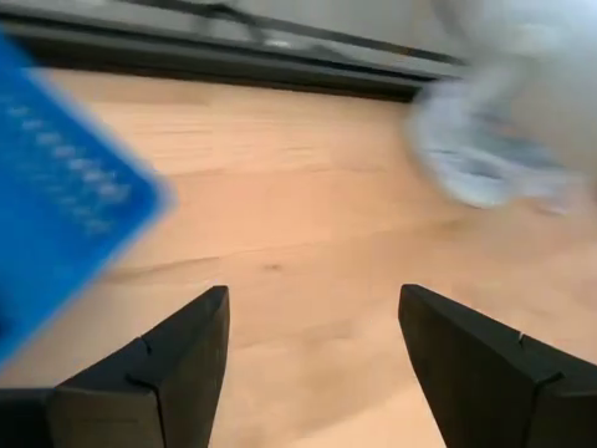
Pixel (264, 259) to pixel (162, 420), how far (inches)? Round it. 6 in.
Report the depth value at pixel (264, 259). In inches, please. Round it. 8 in.
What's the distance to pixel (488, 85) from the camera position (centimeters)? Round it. 27 cm.
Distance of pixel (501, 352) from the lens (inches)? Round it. 3 in.
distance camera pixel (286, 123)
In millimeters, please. 260 mm.
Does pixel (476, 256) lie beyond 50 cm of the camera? No.
